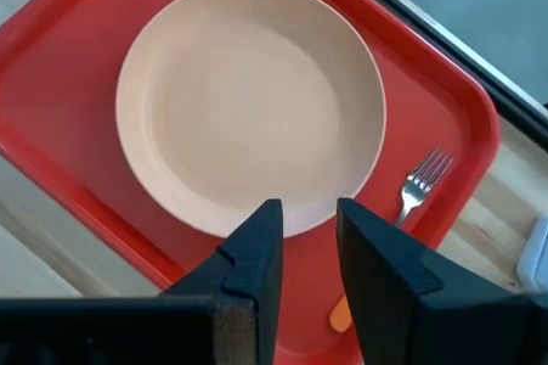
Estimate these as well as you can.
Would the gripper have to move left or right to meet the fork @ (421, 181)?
right
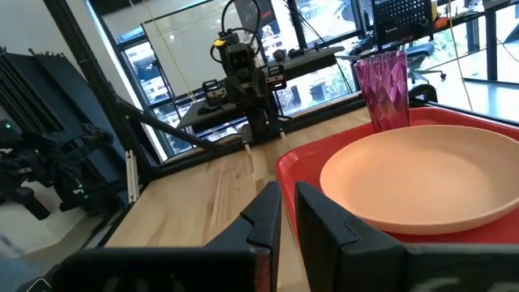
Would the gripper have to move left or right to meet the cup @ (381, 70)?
right
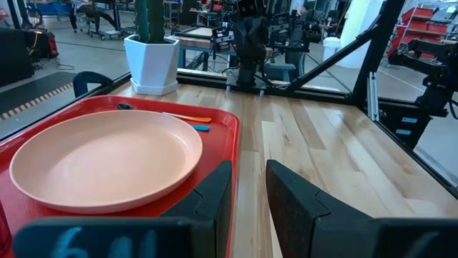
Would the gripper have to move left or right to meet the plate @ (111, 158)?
left
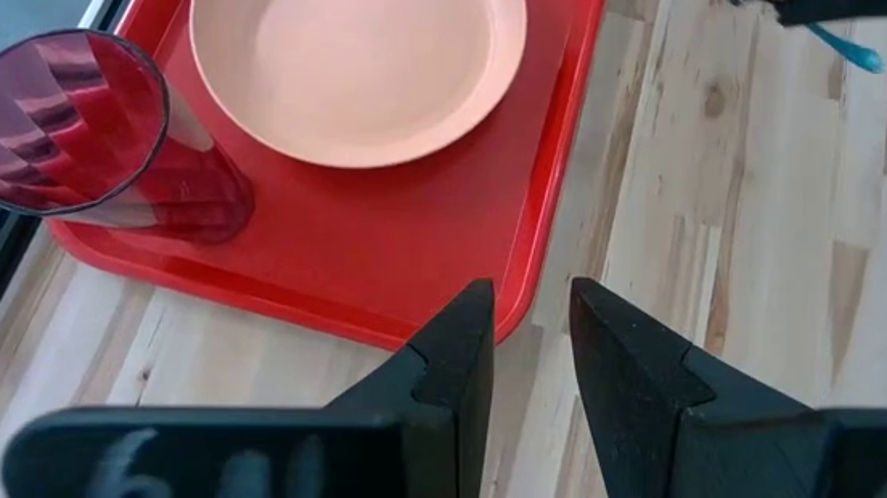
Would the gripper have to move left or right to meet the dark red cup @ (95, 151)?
left
